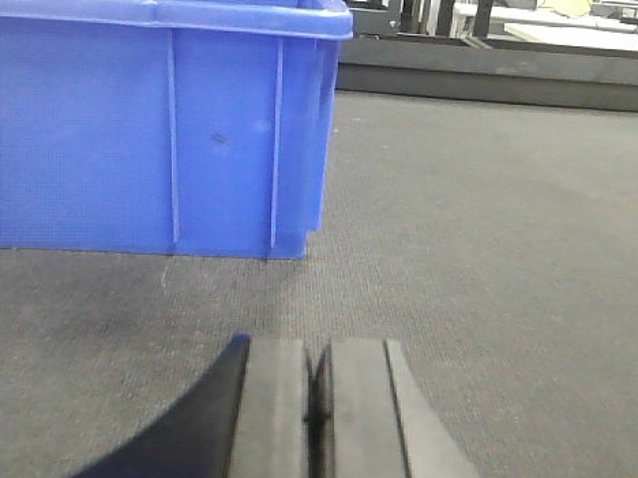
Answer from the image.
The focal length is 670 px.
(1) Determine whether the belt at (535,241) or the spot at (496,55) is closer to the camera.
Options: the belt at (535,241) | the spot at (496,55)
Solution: the belt at (535,241)
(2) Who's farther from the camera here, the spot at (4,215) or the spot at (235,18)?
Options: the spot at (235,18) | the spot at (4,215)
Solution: the spot at (4,215)
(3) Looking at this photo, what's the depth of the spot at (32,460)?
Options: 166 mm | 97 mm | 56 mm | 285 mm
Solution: 285 mm
